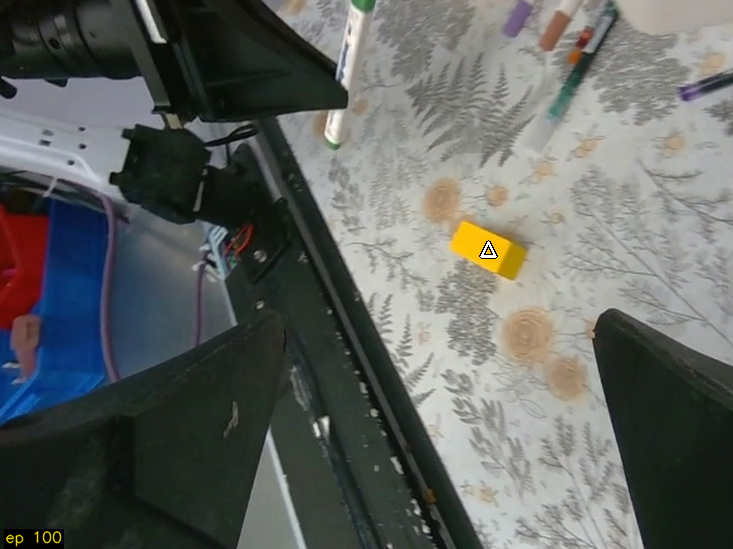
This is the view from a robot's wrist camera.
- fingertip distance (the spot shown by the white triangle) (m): 0.25
